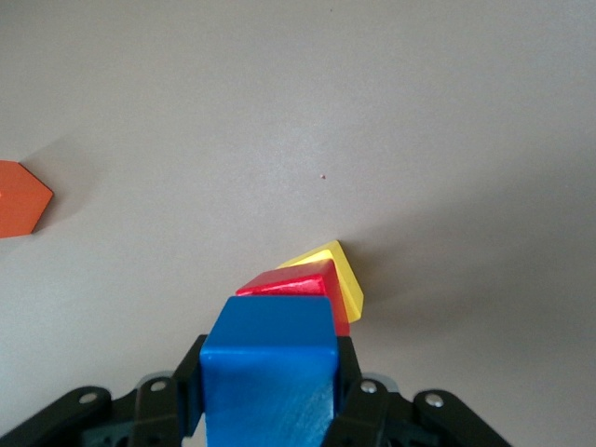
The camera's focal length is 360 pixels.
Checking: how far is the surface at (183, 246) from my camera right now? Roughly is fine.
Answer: 31 centimetres.
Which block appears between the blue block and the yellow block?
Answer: The red block
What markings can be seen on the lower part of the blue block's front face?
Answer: It has faint, lighter scuff-like streaks.
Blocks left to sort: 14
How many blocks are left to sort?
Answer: 14 blocks
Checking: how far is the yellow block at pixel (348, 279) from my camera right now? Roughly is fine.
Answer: 25 centimetres.
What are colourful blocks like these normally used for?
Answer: Stacking and building
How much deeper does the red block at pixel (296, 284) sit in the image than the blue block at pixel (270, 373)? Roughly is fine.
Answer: 5 centimetres.
